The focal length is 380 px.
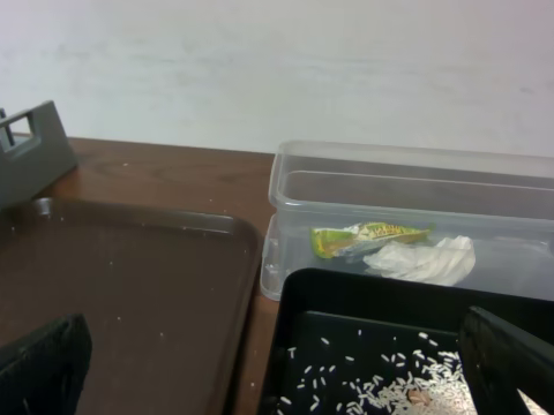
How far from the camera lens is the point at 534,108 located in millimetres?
544

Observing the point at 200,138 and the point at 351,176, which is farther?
the point at 200,138

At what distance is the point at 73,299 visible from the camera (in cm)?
32.0

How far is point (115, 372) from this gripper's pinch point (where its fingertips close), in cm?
21.9

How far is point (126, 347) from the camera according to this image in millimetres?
282

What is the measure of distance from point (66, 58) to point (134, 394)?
54.3 cm

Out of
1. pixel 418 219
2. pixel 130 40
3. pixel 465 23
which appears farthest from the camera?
pixel 130 40

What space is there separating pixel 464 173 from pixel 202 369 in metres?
0.307

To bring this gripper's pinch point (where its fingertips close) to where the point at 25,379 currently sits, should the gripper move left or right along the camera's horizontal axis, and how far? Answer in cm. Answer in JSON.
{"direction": "left", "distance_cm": 4.7}

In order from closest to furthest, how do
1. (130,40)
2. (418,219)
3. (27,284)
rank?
(418,219), (27,284), (130,40)

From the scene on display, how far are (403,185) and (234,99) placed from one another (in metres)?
0.313

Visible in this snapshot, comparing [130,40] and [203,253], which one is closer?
[203,253]

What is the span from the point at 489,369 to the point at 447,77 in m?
0.539

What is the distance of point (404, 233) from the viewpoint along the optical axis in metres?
0.326

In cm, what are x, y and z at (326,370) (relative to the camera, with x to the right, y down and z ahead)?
(3.6, 12.0, 27.6)

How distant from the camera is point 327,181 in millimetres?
389

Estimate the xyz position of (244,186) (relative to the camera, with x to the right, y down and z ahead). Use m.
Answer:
(-0.046, -0.030, 0.518)

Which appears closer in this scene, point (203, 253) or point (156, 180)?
point (203, 253)

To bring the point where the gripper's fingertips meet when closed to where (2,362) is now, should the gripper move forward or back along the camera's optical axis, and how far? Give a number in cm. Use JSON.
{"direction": "back", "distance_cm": 2.7}

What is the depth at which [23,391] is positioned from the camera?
2.84 inches

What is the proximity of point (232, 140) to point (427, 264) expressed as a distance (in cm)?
38.7

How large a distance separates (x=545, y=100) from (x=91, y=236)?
2.049 feet

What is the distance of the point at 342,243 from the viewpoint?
13.46 inches

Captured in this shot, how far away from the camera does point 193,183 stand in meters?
0.518

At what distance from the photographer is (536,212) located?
393mm

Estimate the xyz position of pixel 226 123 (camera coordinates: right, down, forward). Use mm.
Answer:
(-82, -136, 604)

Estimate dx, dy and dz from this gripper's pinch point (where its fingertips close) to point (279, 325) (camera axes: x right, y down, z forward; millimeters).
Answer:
(5, 55, 188)
